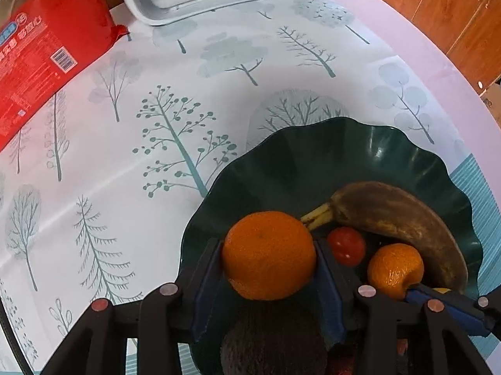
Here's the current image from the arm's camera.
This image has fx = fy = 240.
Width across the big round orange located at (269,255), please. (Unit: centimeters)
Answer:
4.3 cm
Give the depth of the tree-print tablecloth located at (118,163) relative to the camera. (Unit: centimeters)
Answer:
18.6 cm
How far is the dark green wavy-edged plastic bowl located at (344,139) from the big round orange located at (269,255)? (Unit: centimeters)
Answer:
11.1 cm
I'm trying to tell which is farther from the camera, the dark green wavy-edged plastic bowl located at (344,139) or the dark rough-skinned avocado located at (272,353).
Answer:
the dark green wavy-edged plastic bowl
